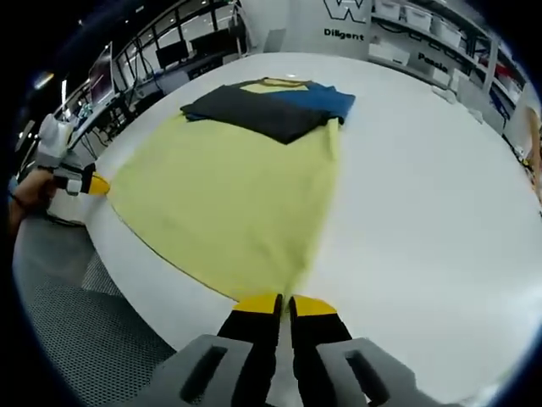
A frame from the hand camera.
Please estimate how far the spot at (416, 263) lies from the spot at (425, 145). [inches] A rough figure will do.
Approx. 8 inches.
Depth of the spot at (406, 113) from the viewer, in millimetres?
Approx. 263 millimetres.
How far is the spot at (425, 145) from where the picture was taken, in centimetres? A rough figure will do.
Approx. 20 centimetres.
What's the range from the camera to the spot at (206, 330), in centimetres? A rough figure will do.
Approx. 11 centimetres.
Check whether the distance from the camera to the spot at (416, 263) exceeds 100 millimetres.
Yes.
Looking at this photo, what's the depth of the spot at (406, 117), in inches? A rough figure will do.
Approx. 10 inches.
